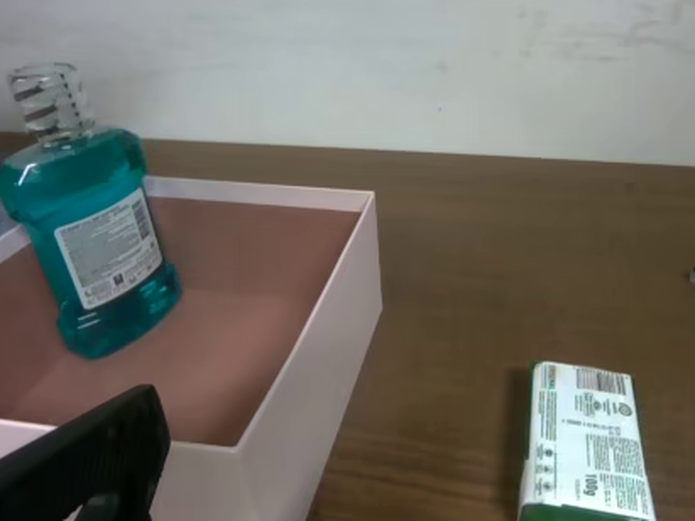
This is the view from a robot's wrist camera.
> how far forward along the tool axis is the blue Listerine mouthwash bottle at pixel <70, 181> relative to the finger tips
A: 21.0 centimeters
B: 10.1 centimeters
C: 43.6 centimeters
A
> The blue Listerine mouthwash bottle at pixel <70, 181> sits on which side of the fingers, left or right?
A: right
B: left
B
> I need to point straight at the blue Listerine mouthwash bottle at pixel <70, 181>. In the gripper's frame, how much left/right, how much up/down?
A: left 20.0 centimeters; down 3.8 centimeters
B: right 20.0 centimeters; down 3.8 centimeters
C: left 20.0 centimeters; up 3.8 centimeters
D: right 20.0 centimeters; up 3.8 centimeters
A
